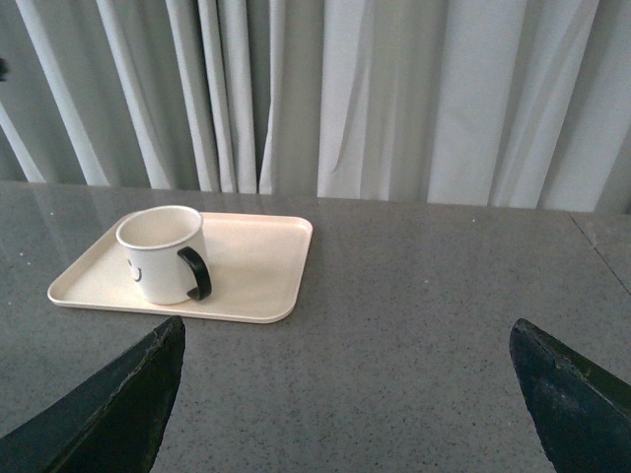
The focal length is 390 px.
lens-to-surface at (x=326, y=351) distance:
40 cm
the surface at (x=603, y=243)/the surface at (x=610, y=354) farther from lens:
The surface at (x=603, y=243)
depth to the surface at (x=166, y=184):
74 cm
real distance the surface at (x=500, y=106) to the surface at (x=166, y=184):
58 cm
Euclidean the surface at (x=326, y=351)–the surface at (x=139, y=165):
56 cm
